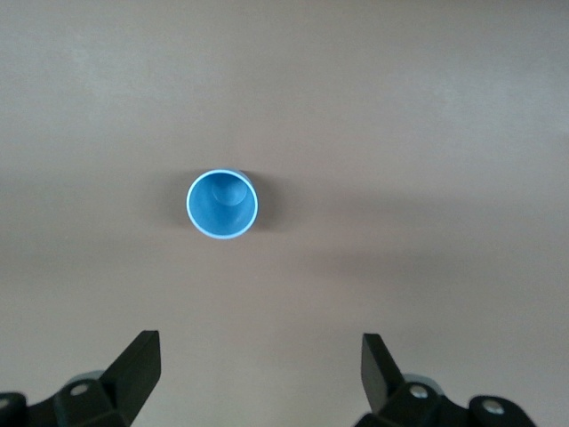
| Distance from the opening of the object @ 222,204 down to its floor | 82 millimetres |
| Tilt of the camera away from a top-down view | 14° |
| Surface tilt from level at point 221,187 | 6° |
